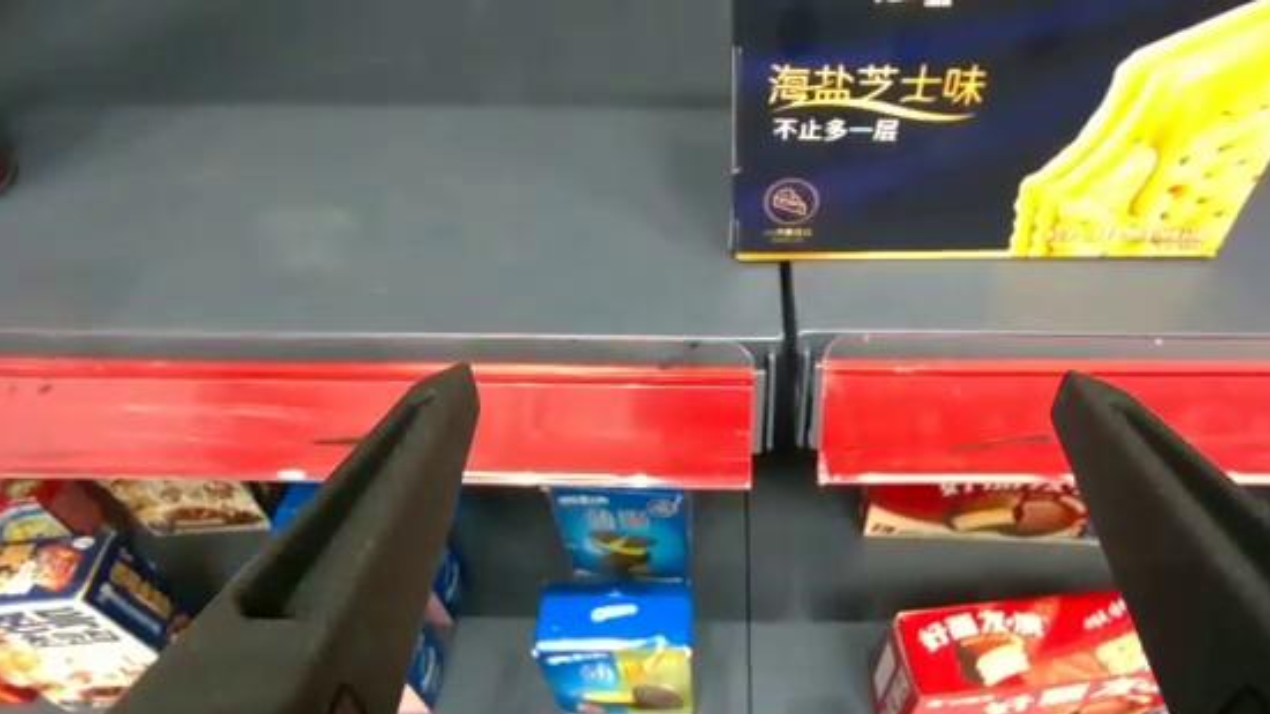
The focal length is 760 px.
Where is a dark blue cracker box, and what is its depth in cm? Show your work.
Location: (615, 627)
Edge pixels: (534, 654), (691, 650)
Span in the image = sqrt((691 - 534)^2 + (654 - 650)^2) = 157 px
True span: about 9.7 cm
Distance from the camera = focal length * true span / span in the image = 760 * 9.7 / 157 = 47.0 cm
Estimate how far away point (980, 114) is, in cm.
21.0
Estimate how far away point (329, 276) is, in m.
0.25
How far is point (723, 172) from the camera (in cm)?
28.4
